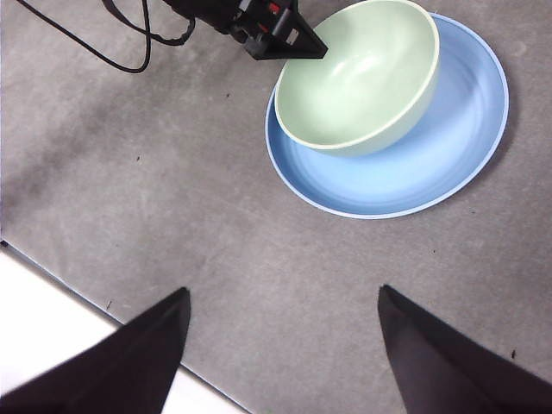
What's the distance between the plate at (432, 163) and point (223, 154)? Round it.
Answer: 20 centimeters
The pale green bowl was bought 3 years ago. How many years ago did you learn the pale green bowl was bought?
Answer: The pale green bowl was bought 3 years ago.
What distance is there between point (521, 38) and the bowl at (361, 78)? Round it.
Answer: 14 centimeters
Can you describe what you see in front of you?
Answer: I see a pale green bowl tilted on a blue plate, resting on a speckled grey surface. A black robotic gripper with a cable reaches in from the top, next to the bowl. Two dark, blurry shapes, likely my own gripper fingers, show at the bottom.
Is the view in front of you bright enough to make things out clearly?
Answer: Yes, the scene is well lit and the objects are easy to make out.
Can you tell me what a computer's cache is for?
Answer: A cache keeps frequently used data close at hand so the computer can get to it faster.
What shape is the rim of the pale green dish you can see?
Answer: Round, with a curved rim
